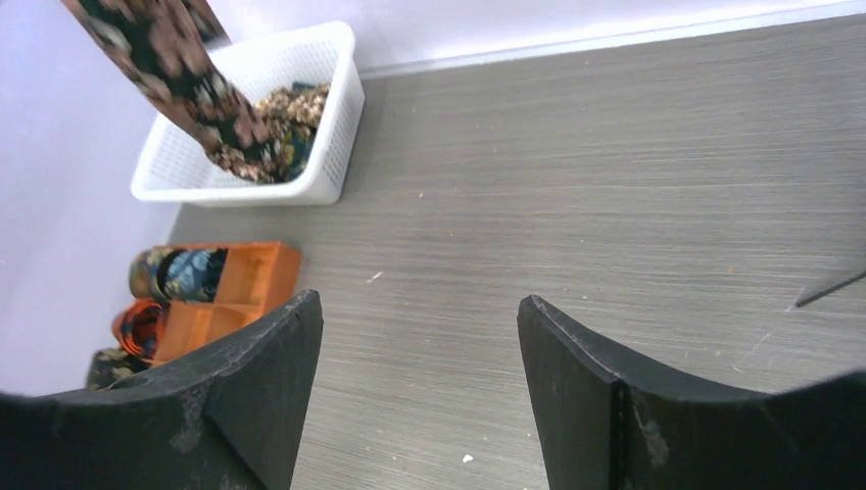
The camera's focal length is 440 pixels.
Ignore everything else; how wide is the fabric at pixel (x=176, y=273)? 7.5cm
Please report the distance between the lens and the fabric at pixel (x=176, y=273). Estimated at 60.8cm.
